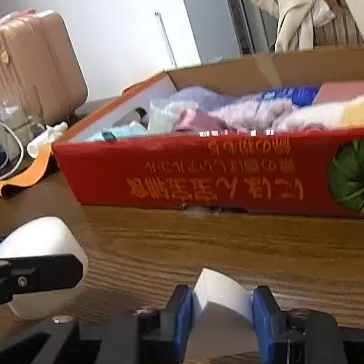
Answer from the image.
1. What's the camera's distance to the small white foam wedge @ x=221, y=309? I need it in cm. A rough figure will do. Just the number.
12
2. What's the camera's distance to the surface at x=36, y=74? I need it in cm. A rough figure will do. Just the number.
66
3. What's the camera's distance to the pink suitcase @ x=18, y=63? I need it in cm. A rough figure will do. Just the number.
64
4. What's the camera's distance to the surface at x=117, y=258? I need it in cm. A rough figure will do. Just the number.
29
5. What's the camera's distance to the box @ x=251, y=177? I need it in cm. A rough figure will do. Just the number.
26
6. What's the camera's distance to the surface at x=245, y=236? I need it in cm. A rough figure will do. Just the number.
26
